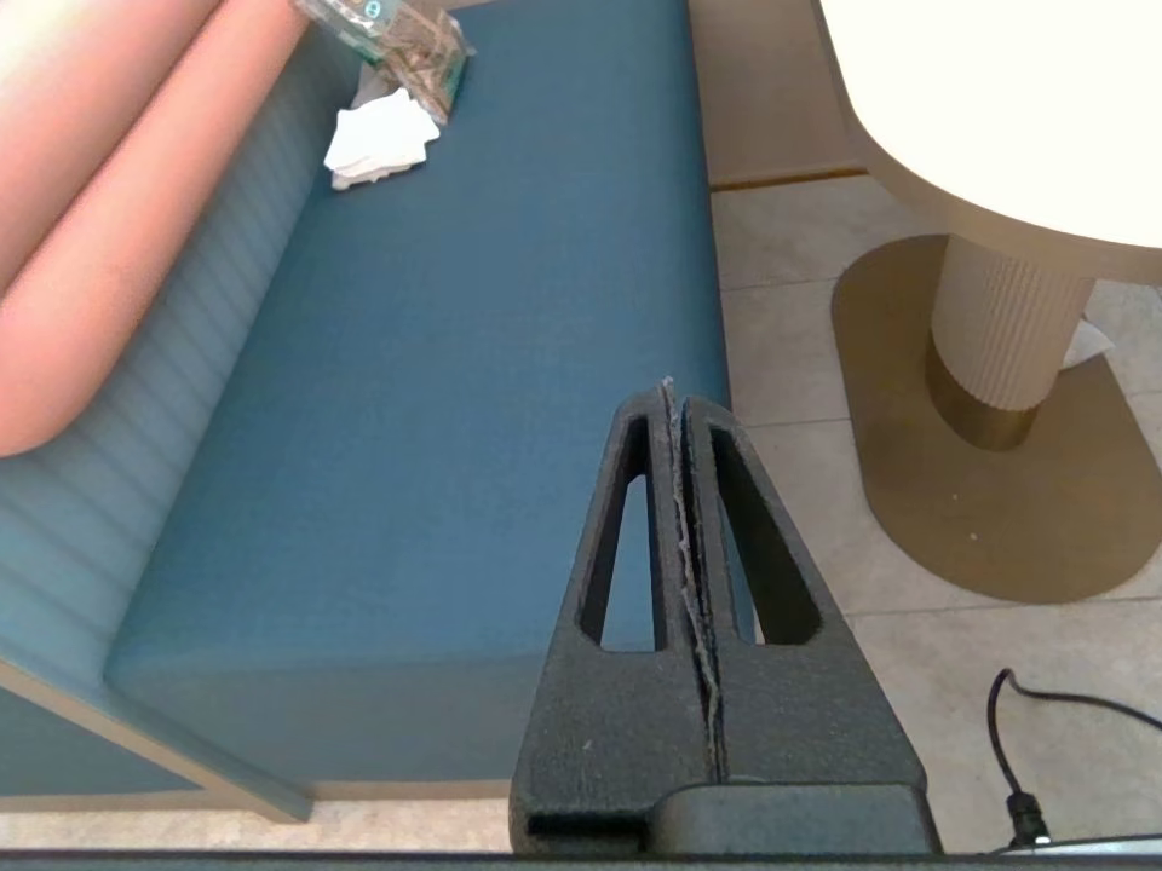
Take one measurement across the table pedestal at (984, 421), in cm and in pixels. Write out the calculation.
True size ~ 41.2 cm
Edges: (861, 465), (1113, 376)
Size in the image = sqrt((1113 - 861)**2 + (465 - 376)**2) = 267 px
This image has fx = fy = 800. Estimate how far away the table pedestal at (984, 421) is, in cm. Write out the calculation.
Distance from the camera = focal length * true size / size in the image = 800 * 41.2 / 267 = 123.4 cm
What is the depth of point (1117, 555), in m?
1.021
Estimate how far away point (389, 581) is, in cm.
63.9
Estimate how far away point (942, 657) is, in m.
0.975
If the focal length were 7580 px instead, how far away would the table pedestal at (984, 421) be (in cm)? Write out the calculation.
Distance from the camera = focal length * true size / size in the image = 7580 * 41.2 / 267 = 1169.6 cm
